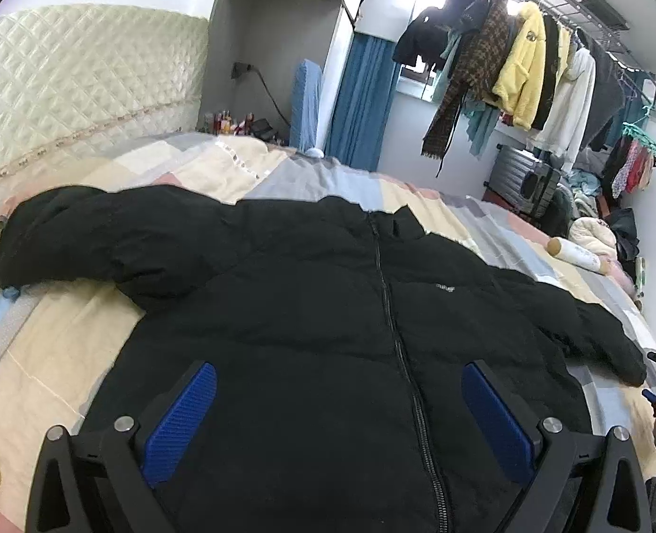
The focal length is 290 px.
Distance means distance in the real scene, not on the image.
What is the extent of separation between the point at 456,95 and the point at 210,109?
3.813ft

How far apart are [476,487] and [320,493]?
0.416 feet

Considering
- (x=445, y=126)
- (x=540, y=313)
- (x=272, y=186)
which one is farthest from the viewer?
(x=445, y=126)

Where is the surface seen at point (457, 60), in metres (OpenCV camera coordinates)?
(0.675, -1.109, 1.148)

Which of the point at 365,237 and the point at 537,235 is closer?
the point at 365,237

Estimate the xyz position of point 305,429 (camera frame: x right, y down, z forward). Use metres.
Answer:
(-0.018, 0.124, 0.198)

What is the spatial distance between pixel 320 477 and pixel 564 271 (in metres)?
0.916

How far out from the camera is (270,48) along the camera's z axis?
110.3cm

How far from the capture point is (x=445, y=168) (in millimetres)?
2154

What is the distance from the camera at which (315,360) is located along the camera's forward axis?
0.851 ft

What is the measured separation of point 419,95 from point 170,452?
7.622 ft

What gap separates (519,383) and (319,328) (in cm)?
25.2

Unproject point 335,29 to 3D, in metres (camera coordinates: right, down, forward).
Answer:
(0.023, -1.121, 1.031)

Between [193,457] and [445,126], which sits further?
[445,126]

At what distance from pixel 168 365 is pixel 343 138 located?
6.742 ft

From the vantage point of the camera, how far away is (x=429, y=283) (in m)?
0.418

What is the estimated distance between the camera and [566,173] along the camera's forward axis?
1572 mm

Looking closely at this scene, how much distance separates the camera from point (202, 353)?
9.54 inches

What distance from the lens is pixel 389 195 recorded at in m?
0.769

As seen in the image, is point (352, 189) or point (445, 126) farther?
point (445, 126)

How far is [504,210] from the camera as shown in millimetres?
923

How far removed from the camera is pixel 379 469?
0.175m

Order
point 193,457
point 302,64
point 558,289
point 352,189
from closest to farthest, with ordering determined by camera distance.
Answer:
point 193,457, point 558,289, point 352,189, point 302,64
